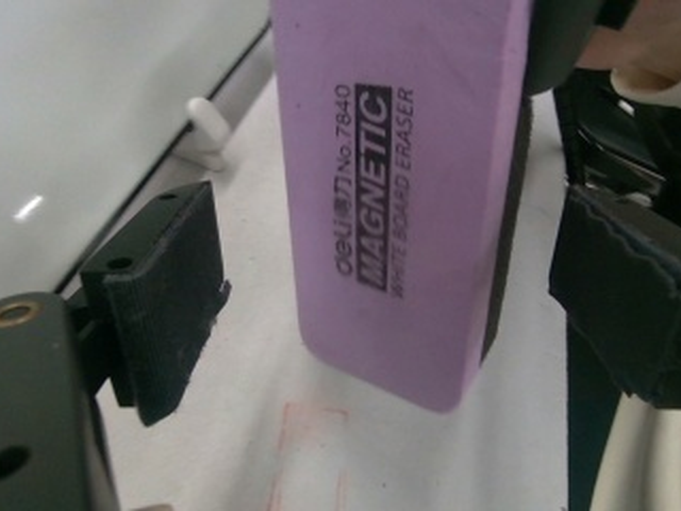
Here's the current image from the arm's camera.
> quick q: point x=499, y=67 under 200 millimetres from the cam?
yes
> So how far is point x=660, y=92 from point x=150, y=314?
244 millimetres
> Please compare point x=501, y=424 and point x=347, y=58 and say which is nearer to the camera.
point x=347, y=58
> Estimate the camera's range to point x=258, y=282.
198 millimetres
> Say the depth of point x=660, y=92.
212 millimetres
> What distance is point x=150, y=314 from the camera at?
78 millimetres
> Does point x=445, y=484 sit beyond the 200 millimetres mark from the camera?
no
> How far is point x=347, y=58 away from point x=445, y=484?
150 millimetres
